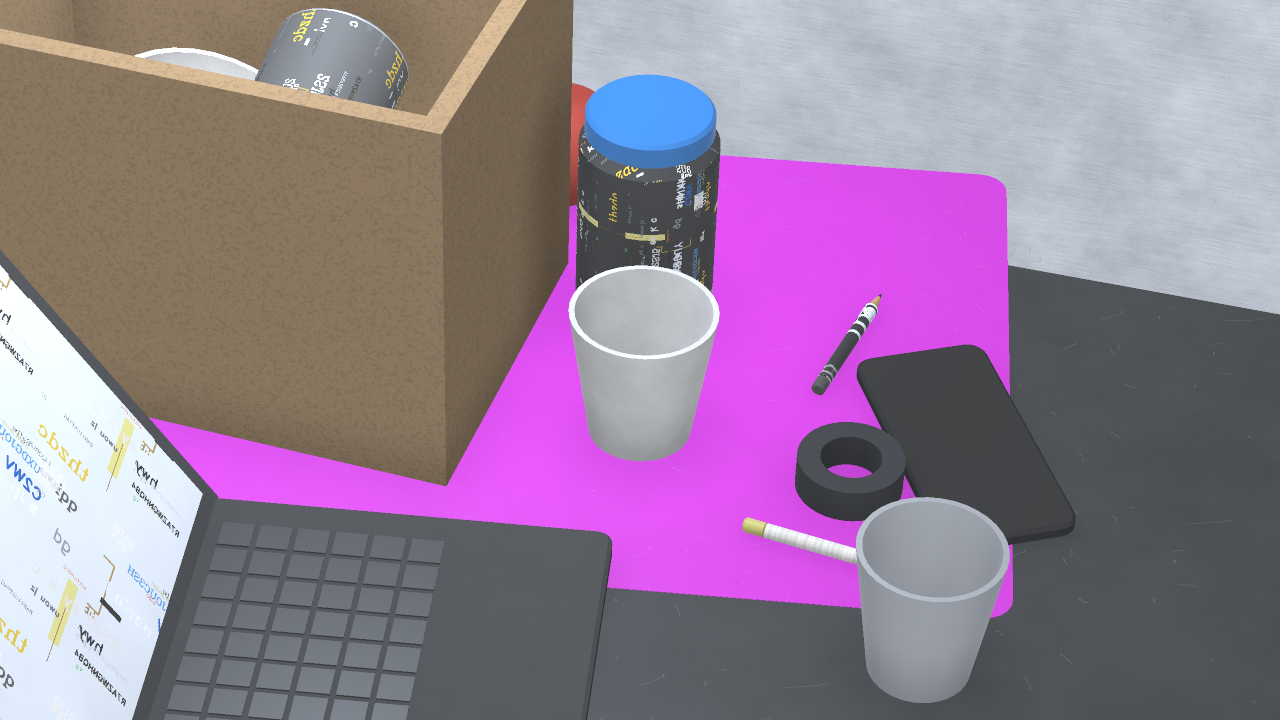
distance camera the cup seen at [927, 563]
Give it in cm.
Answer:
145
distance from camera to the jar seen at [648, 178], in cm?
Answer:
157
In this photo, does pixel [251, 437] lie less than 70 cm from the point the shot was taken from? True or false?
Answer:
false
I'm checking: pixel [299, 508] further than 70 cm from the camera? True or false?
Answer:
true
